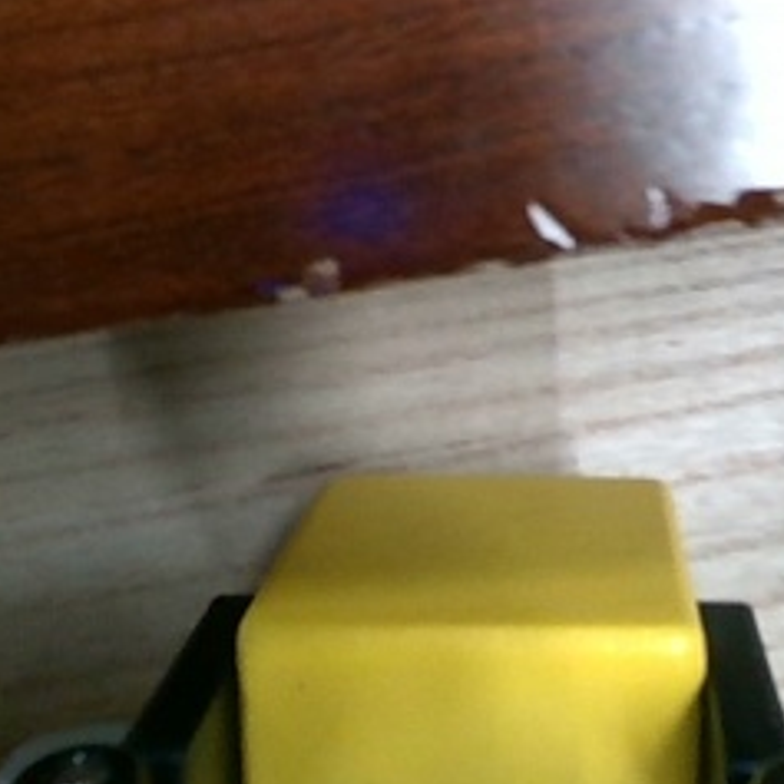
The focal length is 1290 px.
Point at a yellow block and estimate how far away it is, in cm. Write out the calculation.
Position in the image: (468, 716)
Edges: (243, 736), (699, 736)
Apparent size = 699 − 243 = 456 px
Actual size ≈ 4.7 cm
Distance from the camera = focal length × actual size / apparent size = 1290 × 4.7 / 456 = 13.3 cm
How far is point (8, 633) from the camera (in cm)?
19.7
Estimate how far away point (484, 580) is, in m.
0.14
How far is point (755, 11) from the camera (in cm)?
11.7
